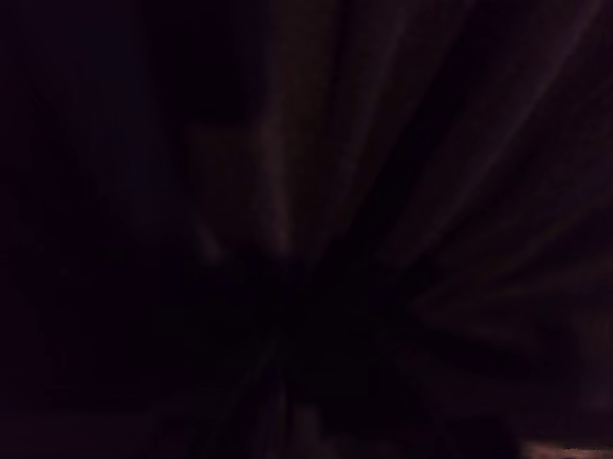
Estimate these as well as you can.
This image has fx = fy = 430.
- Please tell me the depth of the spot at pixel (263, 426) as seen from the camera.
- About 0.108 m
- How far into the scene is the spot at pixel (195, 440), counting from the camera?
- About 0.069 m
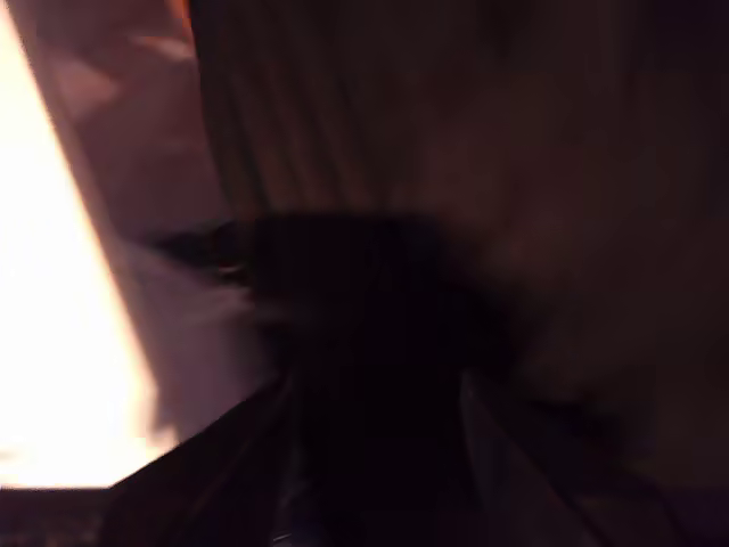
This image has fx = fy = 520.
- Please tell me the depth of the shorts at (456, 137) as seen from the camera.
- About 0.233 m
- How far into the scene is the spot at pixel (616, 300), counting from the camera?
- About 0.215 m
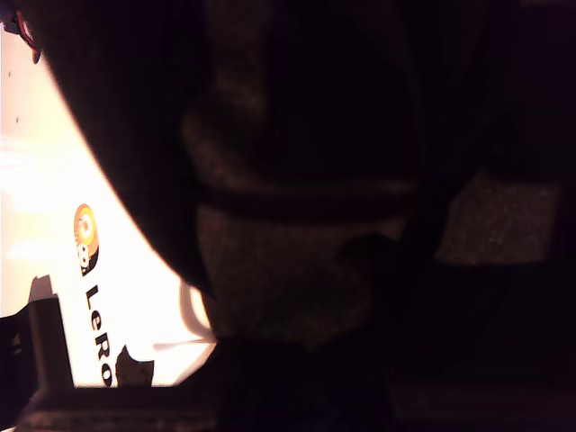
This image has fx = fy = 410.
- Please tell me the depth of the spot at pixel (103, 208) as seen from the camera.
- About 0.279 m
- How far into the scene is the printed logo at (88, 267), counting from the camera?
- About 0.292 m
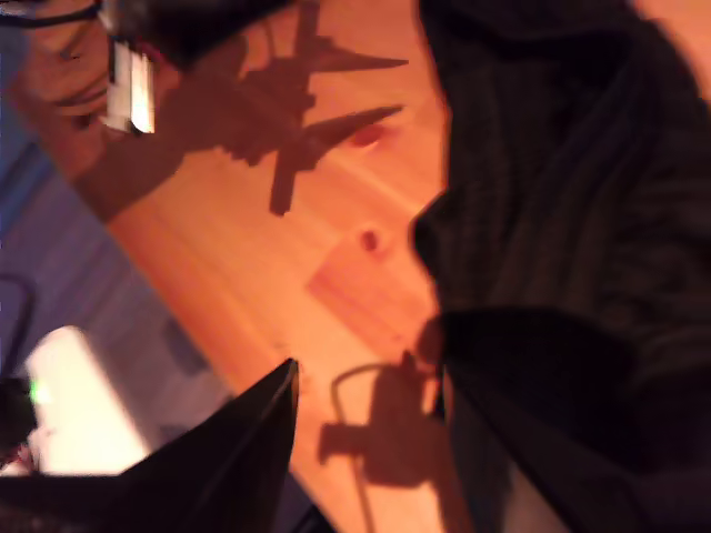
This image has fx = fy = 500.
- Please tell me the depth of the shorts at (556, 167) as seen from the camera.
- About 0.295 m
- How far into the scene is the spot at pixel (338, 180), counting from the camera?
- About 0.386 m
